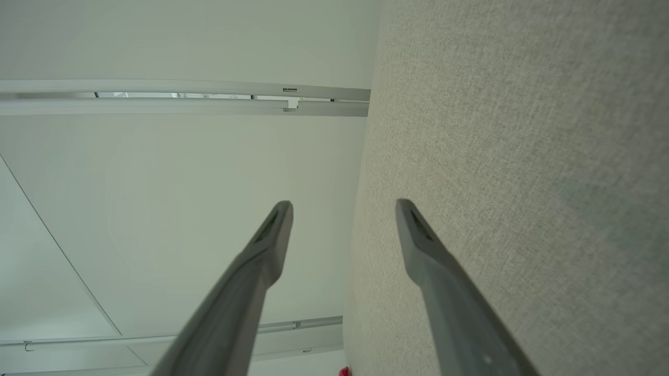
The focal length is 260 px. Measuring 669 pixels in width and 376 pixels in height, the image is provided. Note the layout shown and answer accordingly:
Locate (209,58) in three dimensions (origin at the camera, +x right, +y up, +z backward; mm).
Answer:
(-286, 296, -585)

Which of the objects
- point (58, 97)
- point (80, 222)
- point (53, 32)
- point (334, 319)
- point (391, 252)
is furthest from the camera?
point (334, 319)

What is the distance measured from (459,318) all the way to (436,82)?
0.597ft

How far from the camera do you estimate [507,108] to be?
0.14 meters

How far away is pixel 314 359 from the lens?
42.37 inches

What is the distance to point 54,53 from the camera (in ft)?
1.71

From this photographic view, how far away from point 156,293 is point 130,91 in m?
0.71

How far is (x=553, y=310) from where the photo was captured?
4.53 inches

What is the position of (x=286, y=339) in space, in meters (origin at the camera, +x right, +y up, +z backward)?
(-0.214, -0.692, -1.155)

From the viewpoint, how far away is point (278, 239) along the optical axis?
0.285 ft

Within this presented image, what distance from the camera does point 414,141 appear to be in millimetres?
232

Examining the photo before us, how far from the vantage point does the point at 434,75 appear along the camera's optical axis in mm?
199

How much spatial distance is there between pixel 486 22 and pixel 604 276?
142 millimetres

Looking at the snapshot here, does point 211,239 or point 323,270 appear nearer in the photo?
point 211,239

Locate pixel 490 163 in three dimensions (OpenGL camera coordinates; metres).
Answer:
(0.090, 0.013, -0.147)

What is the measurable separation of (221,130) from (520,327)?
69.6 cm

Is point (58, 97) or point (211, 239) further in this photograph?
point (211, 239)

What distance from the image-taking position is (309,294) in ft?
3.58

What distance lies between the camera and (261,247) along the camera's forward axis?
82 mm

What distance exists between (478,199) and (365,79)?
0.59 meters

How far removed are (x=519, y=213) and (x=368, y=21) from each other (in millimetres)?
618

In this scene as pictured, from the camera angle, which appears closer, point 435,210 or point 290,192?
point 435,210

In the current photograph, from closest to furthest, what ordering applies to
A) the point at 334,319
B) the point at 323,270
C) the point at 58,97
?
the point at 58,97 → the point at 323,270 → the point at 334,319
